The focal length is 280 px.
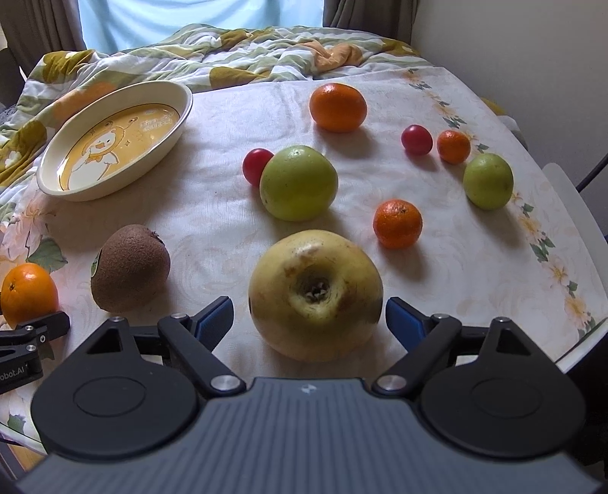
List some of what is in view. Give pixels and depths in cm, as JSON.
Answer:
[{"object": "yellow apple", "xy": [315, 295], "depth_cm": 12.3}]

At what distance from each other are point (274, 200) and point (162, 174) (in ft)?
0.41

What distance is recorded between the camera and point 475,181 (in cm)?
21.1

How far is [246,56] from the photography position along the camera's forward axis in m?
0.81

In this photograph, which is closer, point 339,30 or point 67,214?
point 67,214

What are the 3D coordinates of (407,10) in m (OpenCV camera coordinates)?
(0.486, -1.076, 0.987)

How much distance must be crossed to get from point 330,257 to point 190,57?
3.303 ft

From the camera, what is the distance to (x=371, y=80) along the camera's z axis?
1.235 feet

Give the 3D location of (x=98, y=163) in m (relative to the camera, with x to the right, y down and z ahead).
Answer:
(-0.220, -0.073, 0.233)

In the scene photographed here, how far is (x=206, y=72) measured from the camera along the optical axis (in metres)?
0.63

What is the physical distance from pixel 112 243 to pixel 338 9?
1.45 m

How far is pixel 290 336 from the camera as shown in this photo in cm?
11.9

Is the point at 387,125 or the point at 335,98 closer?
the point at 335,98

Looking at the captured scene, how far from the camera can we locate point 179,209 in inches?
8.29

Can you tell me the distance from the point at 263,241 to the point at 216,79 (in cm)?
61.6

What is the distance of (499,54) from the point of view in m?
0.64

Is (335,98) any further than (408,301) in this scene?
Yes

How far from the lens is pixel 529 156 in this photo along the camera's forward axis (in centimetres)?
26.5
